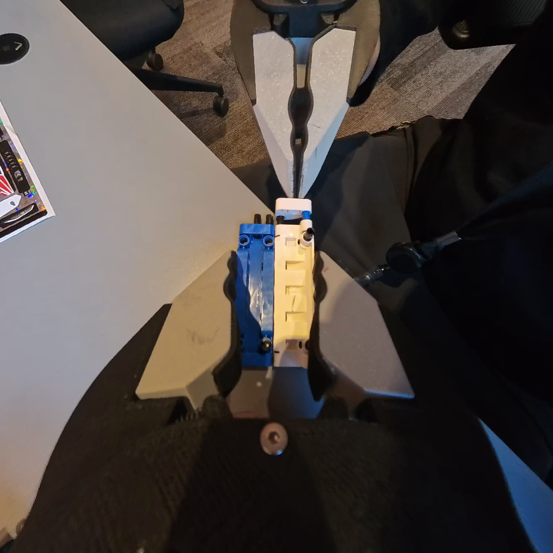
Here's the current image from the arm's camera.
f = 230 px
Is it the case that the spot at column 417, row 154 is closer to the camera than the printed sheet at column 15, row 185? No.
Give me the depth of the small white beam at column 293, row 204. Approx. 150 mm.
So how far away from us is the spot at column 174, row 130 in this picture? Approx. 179 mm.
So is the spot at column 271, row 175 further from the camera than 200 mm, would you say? Yes.
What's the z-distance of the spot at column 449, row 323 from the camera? Approx. 243 mm.
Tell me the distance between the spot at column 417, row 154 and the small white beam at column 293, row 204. Approx. 234 mm.
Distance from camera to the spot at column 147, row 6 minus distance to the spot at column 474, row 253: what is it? Approx. 345 mm.
